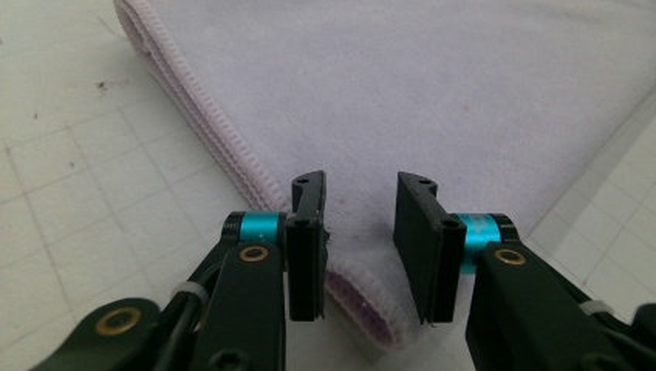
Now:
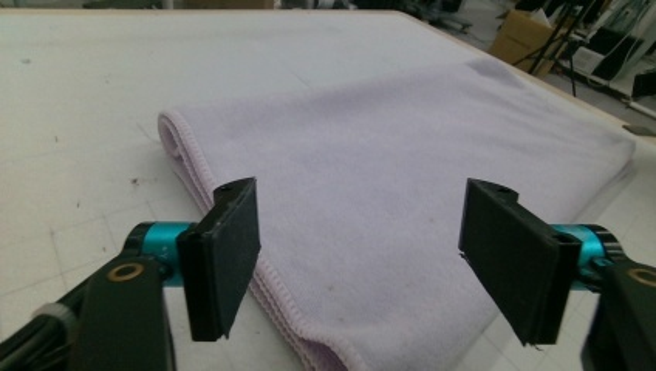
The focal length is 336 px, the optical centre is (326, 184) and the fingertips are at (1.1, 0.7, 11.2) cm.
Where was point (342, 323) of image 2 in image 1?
[357, 241]
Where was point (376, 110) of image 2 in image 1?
out of view
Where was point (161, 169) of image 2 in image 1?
[132, 69]
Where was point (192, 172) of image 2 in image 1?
[165, 68]
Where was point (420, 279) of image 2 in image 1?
[453, 180]
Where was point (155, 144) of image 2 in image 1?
[122, 41]
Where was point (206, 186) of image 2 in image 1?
[187, 86]
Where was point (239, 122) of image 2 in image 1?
[219, 4]
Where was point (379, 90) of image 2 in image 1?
out of view
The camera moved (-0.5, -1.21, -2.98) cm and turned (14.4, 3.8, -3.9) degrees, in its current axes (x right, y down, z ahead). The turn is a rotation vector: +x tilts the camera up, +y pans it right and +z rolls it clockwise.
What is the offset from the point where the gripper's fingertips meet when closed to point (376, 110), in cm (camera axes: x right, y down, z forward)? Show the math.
In image 1: out of view, so can't triangulate
Depth ≈ 28.0 cm
Right of the camera = (x − centre x) × depth / focal length = (376 − 326) × 28.0 / 336 = 4.2 cm
Down from the camera = (y − centre y) × depth / focal length = (110 − 184) × 28.0 / 336 = -6.2 cm
Offset = (right, down, depth) − fingertips = (4.2, -6.2, 28.0) − (1.1, 0.7, 11.2) = (3.1, -6.9, 16.8) cm
Between the fingers? no
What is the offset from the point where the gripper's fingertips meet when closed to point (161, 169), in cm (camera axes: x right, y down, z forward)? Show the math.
In image 1: (132, 69)
Lens distortion: small
Without the rotation = (132, 69) rotated by (-14.4, -3.8, 3.9) degrees = (119, 142)
Shift in x = 119 − 161 = -42 px
Pixels from centre = 119 − 326 = -207 px
Depth = (focal length × move right − pixels from centre × move ahead) / shift = (336 × (-0.5) − (-207) × (-2.98)) / (-42) = (-168 − 616.86) / (-42) = -784.86 / (-42) = 18.7 cm
Right of the camera = (x − centre x) × depth / focal length = (161 − 326) × 18.7 / 336 = -9.2 cm
Down from the camera = (y − centre y) × depth / focal length = (169 − 184) × 18.7 / 336 = -0.8 cm
Offset = (right, down, depth) − fingertips = (-9.2, -0.8, 18.7) − (1.1, 0.7, 11.2) = (-10.3, -1.5, 7.5) cm
Between the fingers? no
